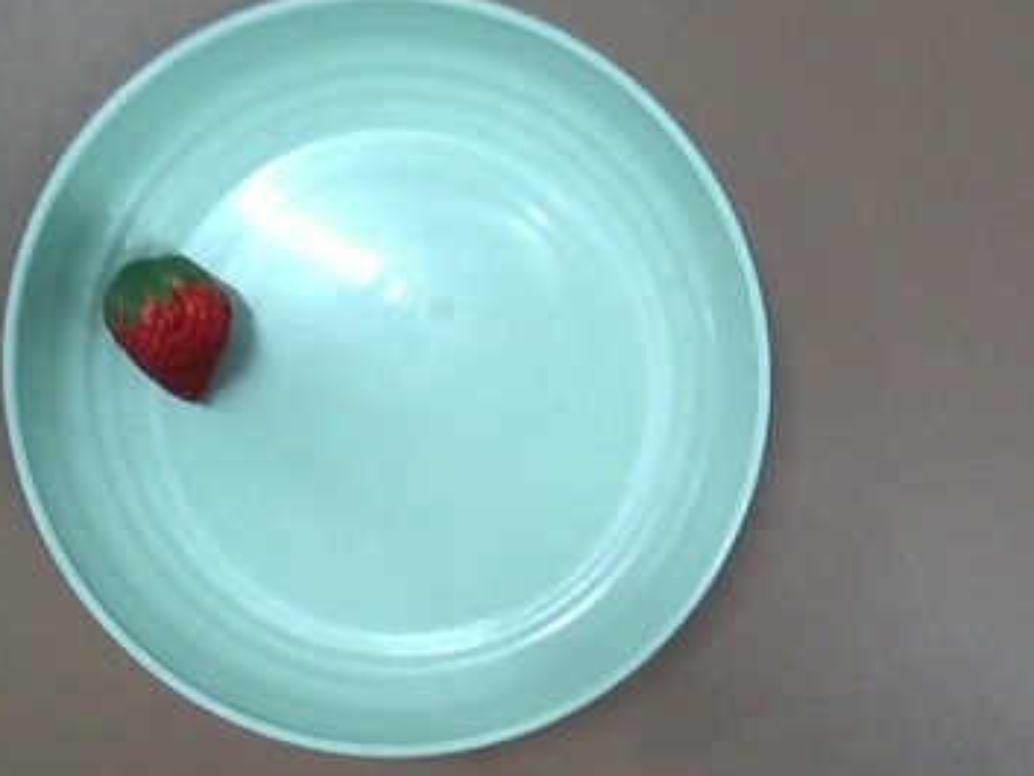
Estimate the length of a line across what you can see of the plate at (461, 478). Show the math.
Physical span ≈ 19.8 cm
Edge pixels: (4, 371), (768, 371)
Apparent span = 768 − 4 = 764 px
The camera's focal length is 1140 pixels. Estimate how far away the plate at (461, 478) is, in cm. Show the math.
Depth = focal length × physical span ÷ apparent span = 1140 × 19.8 ÷ 764 = 29.5 cm
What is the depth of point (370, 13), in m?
0.29
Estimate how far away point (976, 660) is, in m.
0.34
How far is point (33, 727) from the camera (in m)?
0.33
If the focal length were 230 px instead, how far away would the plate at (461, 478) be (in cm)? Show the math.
Depth = focal length × physical span ÷ apparent span = 230 × 19.8 ÷ 764 = 6.0 cm
